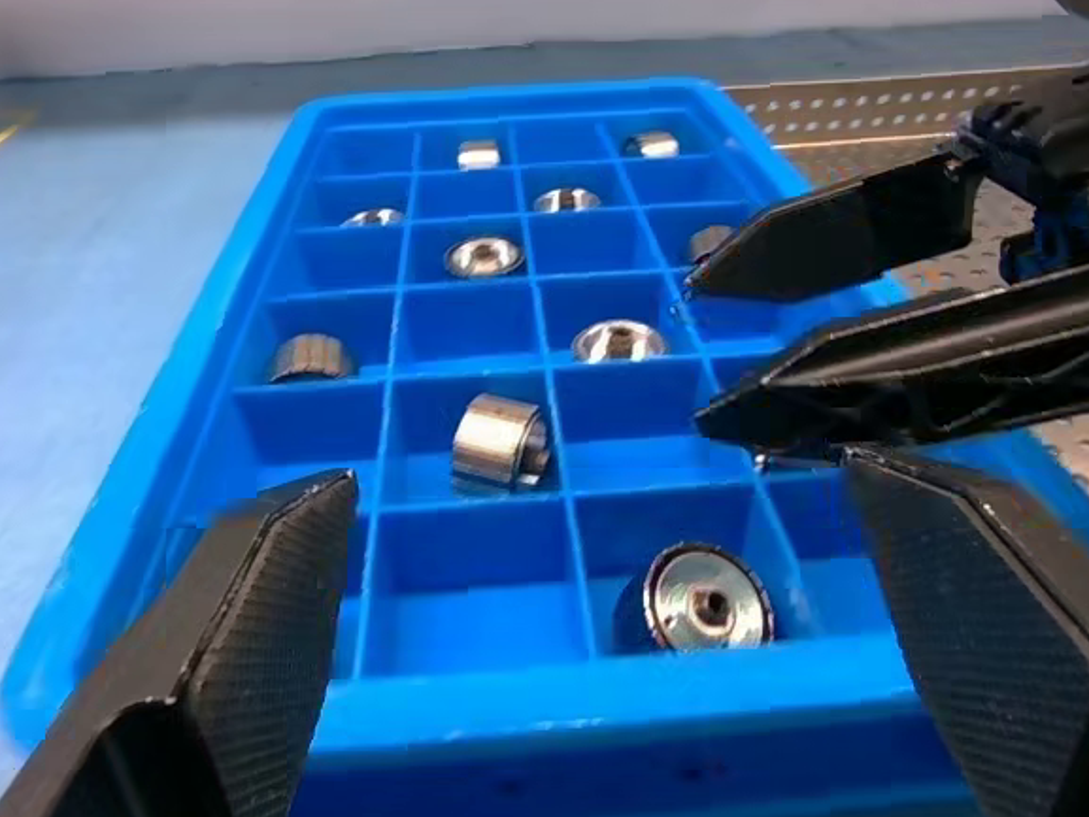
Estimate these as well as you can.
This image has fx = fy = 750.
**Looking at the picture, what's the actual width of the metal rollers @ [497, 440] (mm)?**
30 mm.

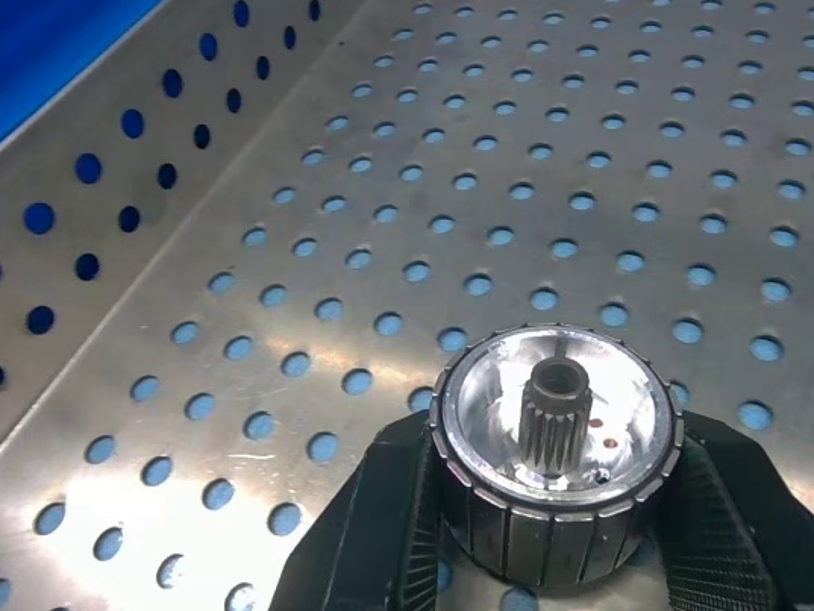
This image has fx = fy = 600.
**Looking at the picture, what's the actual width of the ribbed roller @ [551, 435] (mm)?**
33 mm.

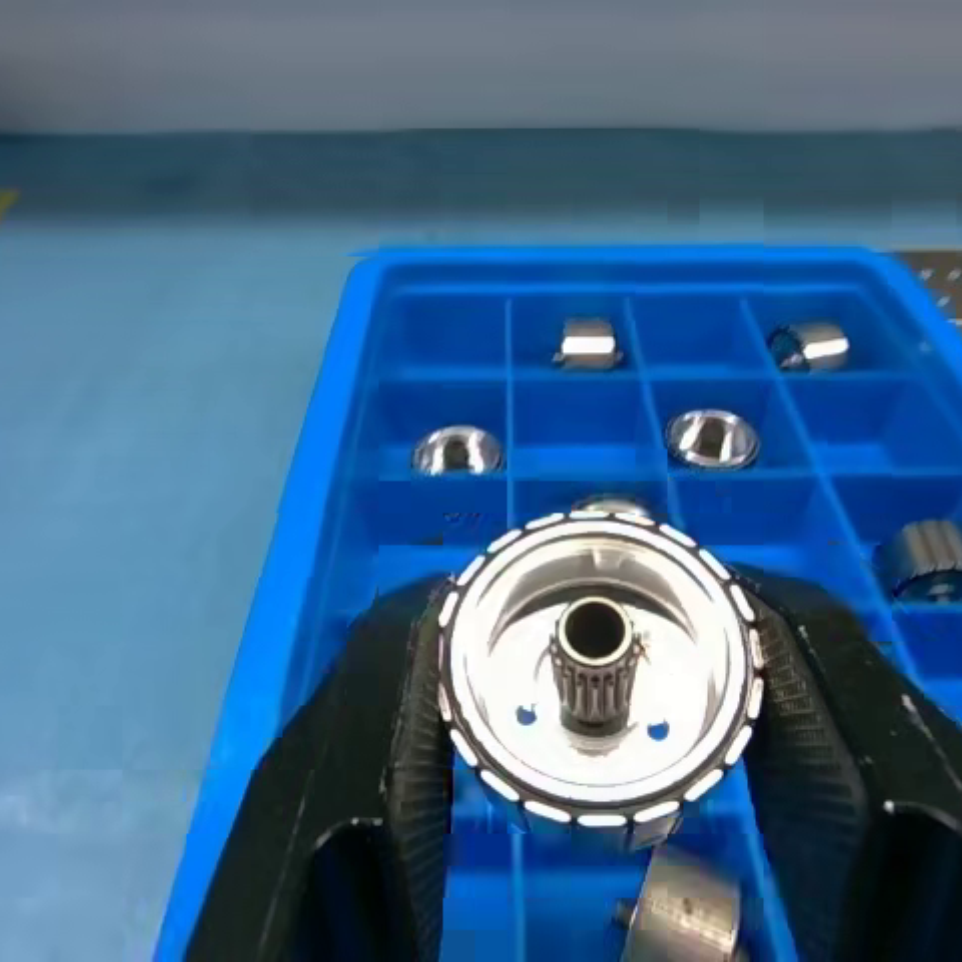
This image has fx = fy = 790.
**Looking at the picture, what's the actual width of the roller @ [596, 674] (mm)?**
33 mm.

